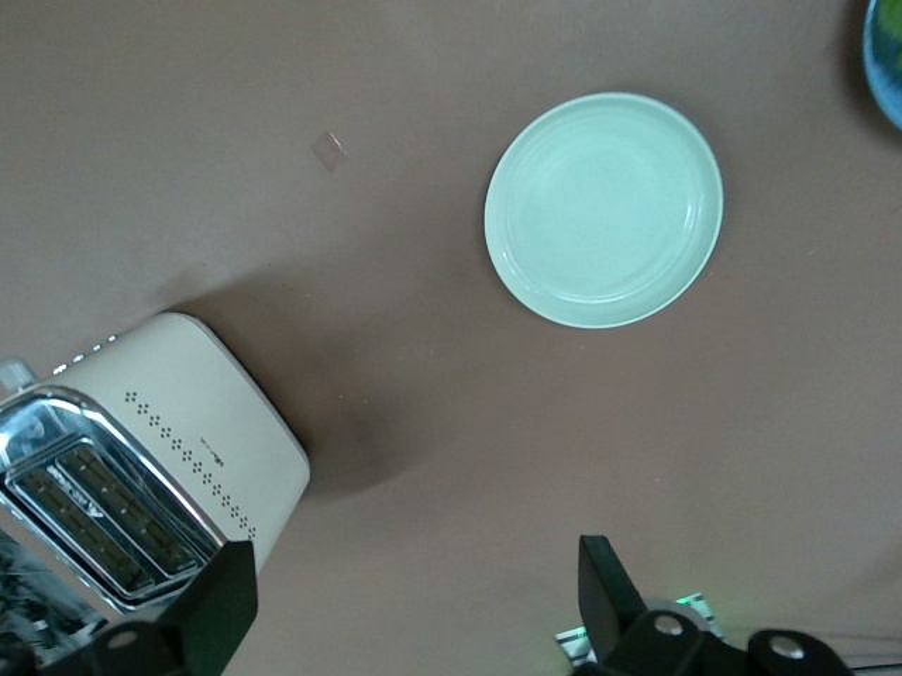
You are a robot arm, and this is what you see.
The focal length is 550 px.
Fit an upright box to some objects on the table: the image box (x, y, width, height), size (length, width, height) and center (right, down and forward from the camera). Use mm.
1. light green plate: [485, 93, 238, 235], [196, 194, 19], [132, -107, 481] mm

